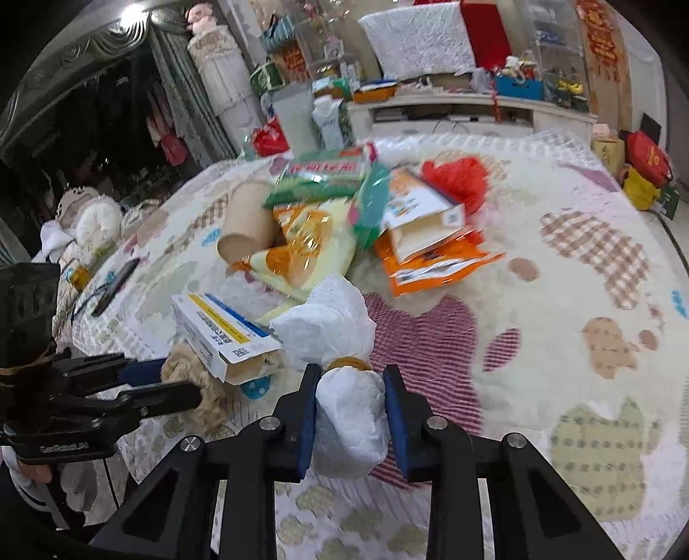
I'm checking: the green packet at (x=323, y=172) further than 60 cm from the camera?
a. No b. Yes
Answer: a
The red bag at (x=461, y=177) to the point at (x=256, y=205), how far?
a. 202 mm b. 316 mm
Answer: a
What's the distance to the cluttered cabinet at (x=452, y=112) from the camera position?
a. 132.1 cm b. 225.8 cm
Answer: a
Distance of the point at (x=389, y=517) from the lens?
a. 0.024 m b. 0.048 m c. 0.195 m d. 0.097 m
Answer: d
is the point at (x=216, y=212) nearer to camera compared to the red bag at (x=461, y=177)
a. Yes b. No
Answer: b
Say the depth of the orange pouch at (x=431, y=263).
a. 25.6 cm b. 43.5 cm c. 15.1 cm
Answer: c
